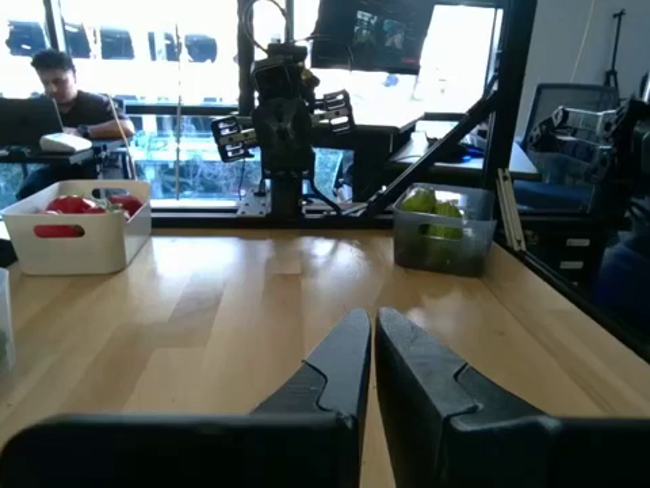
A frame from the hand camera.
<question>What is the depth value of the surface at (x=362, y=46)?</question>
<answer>I'd estimate 1.164 m.</answer>
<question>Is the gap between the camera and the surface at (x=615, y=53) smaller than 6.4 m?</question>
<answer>yes</answer>
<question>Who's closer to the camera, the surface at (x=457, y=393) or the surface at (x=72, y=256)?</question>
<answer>The surface at (x=457, y=393) is in front.</answer>
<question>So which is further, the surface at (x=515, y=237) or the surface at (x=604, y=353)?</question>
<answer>My answer is the surface at (x=515, y=237).</answer>
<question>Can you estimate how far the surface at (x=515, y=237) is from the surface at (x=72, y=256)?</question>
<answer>That's roughly 0.655 m.</answer>
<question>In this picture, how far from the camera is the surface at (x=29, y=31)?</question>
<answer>The surface at (x=29, y=31) sits about 3.131 m away.</answer>
